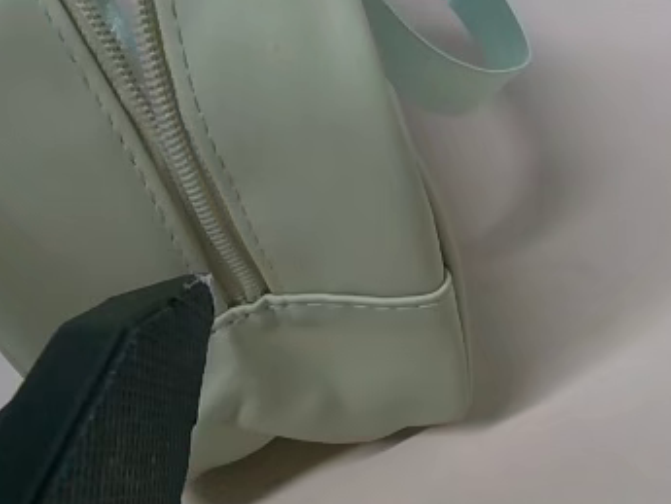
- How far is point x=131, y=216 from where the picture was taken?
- 13.5 cm
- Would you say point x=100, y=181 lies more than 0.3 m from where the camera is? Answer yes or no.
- no
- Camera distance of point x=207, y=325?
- 10.1 cm
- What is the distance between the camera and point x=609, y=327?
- 18.5 cm
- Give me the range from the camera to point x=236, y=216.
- 13.6 cm
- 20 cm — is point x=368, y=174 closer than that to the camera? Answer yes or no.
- yes
